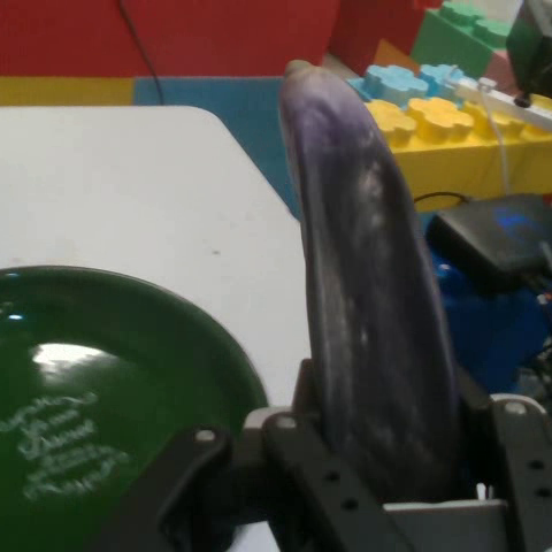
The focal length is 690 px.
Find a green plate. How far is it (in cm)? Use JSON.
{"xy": [37, 384], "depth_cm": 39.4}
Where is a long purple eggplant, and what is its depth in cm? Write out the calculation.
Position in the image: (382, 353)
Opposite edges: (308, 288), (433, 272)
Span in pixels = sqrt((433 - 308)**2 + (288 - 272)**2) = 126 px
Real span ~ 2.9 cm
Depth = focal length * real span / span in pixels = 690 * 2.9 / 126 = 15.9 cm
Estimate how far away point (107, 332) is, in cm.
42.7
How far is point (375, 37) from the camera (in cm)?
232.6
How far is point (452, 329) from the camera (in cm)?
99.8
